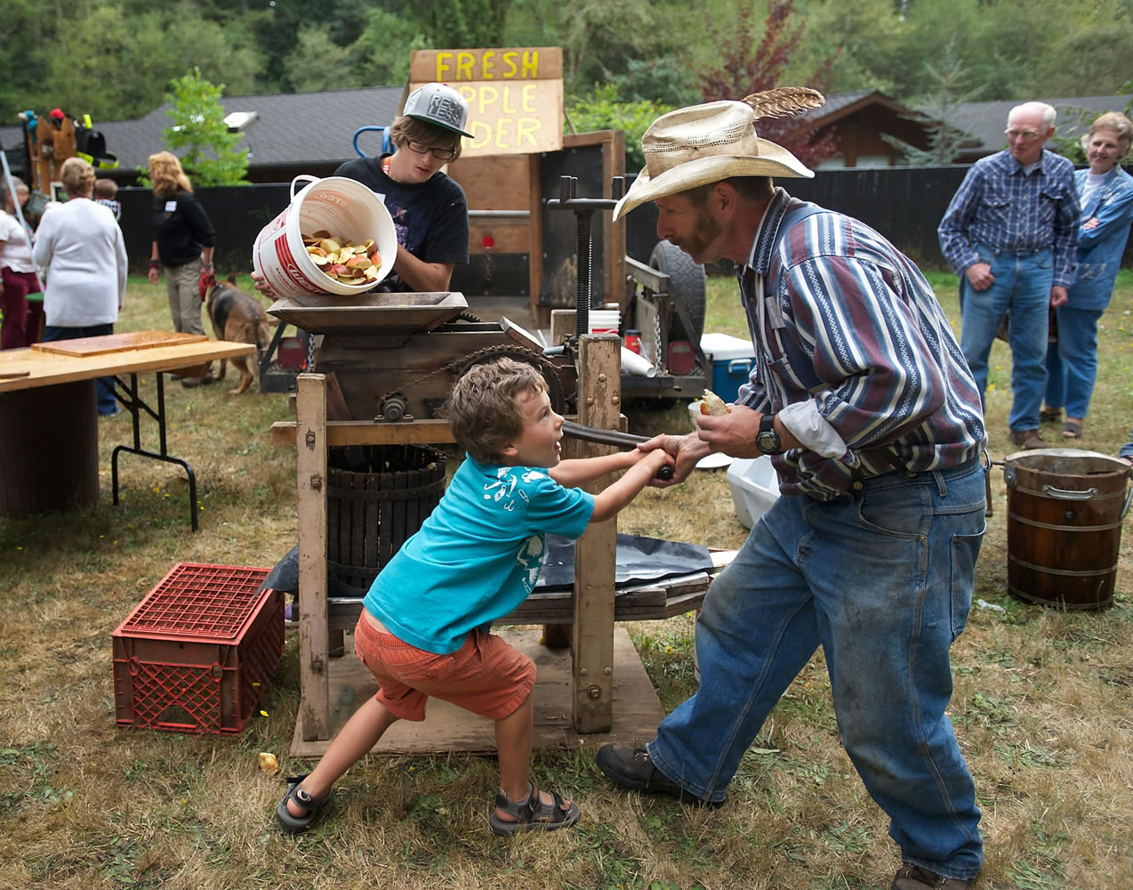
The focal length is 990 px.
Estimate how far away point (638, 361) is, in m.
6.832
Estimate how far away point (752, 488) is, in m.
5.246
